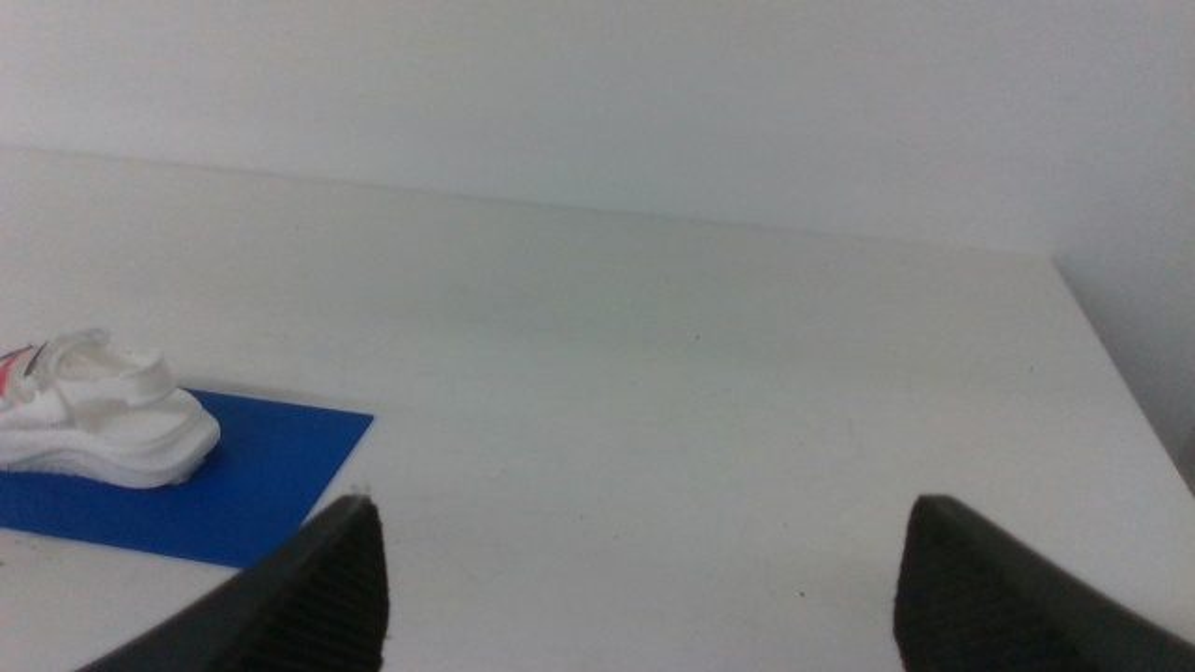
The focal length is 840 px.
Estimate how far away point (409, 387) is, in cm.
43.8
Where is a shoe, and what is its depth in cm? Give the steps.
Pixel: (101, 420)
Edges: (98, 479), (116, 351)
Span in the image = sqrt((116 - 98)**2 + (479 - 351)**2) = 129 px
Physical span ~ 5.4 cm
Distance = focal length * physical span / span in the image = 840 * 5.4 / 129 = 35.2 cm
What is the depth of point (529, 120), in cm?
62.3
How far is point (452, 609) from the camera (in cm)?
31.4
